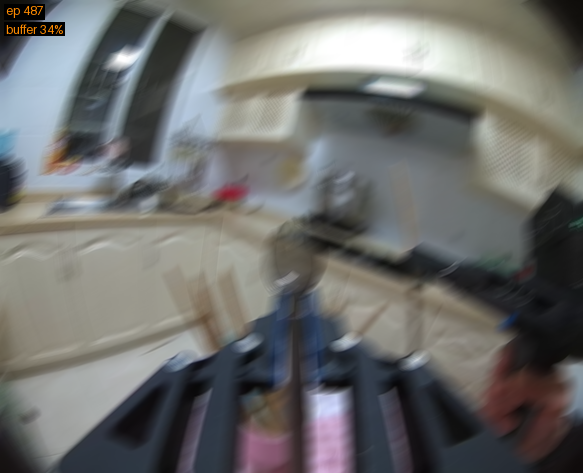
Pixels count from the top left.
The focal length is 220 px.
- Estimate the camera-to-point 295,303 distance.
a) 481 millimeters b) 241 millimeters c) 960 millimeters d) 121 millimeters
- d)
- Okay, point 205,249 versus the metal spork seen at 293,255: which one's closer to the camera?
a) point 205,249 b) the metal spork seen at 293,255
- b)
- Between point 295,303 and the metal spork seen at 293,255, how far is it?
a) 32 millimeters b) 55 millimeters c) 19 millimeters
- a)
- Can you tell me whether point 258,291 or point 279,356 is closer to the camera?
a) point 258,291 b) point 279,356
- b)
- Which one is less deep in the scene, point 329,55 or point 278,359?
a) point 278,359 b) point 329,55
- a)
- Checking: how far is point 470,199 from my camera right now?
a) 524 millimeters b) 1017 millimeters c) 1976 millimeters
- b)
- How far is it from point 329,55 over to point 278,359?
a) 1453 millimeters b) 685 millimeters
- a)
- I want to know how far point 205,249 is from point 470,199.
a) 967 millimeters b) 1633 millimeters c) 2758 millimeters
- b)
